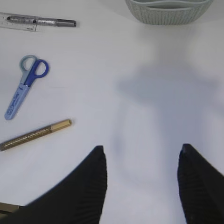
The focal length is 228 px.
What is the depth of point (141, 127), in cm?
40.1
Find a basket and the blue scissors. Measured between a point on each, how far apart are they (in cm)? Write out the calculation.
Basket: at (167, 11), depth ≈ 35.2 cm
Blue scissors: at (25, 86), depth ≈ 41.4 cm
Difference across the image ≈ 27.2 cm
Depth difference = 41.4 − 35.2 = 6.2 cm
Straight-line distance = √(difference across the image² + depth difference²) = √(27.2² + 6.2²) = 27.9 cm
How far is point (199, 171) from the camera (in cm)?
8.9
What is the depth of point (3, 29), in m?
0.44
